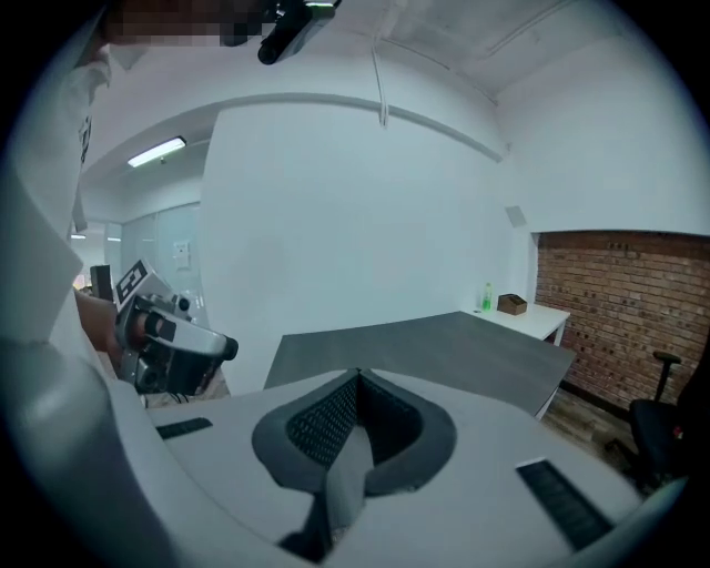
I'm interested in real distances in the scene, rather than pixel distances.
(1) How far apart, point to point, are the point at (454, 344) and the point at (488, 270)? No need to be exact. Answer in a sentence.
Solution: Taking depth into account, the point at (454, 344) and the point at (488, 270) are 917 millimeters apart.
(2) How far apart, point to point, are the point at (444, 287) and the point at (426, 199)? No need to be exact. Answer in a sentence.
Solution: Taking depth into account, the point at (444, 287) and the point at (426, 199) are 608 millimeters apart.
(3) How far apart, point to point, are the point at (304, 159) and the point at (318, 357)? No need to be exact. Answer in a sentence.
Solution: Taking depth into account, the point at (304, 159) and the point at (318, 357) are 989 millimeters apart.
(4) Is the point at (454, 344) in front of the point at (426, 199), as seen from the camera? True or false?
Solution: true
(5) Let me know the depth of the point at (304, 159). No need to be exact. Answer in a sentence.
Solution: From where the picture was taken, the point at (304, 159) is about 751 millimeters away.
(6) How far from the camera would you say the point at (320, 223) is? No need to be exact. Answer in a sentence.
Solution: The distance between the lens and the point at (320, 223) is 829 millimeters.
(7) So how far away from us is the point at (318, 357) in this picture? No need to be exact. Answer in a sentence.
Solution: The point at (318, 357) sits 652 millimeters from the camera.
